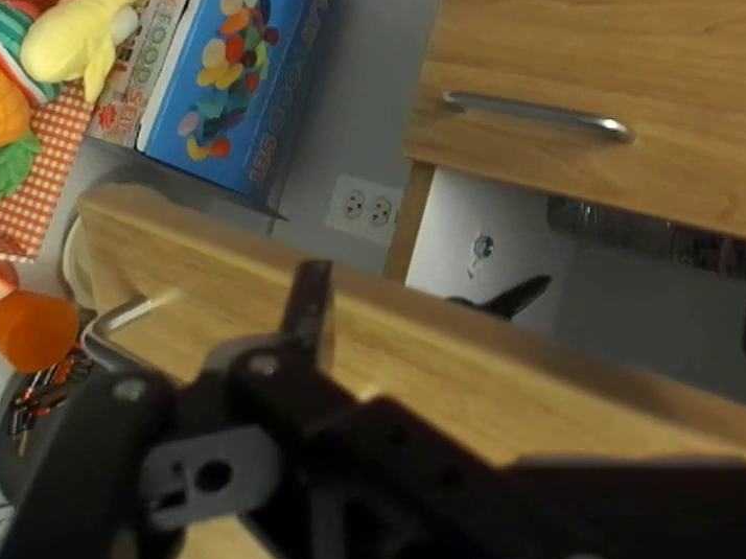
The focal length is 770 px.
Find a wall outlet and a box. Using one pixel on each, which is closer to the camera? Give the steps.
Wall outlet: pixel (364, 206), depth ≈ 91.1 cm
Box: pixel (238, 65), depth ≈ 78.4 cm
Compare the depths: 78.4 < 91.1
Answer: box
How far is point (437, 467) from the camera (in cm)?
8.7
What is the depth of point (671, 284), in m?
0.68
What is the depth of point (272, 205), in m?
0.95
